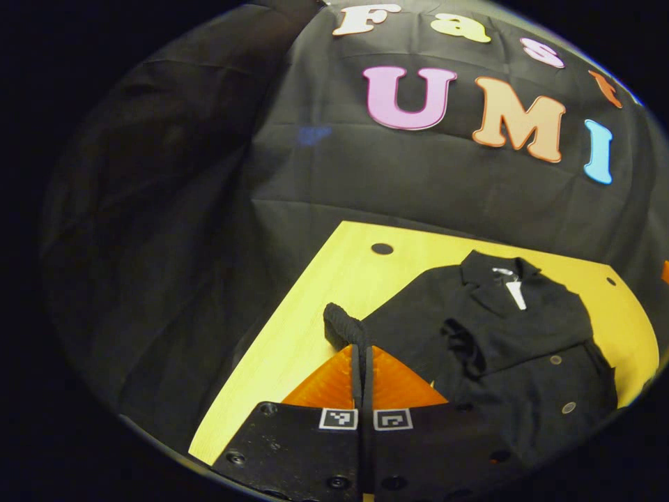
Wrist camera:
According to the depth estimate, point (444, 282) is 343 mm from the camera.
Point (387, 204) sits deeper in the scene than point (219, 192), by 135 mm.
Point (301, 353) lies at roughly 240 mm from the camera.
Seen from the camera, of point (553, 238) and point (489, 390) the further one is point (553, 238).
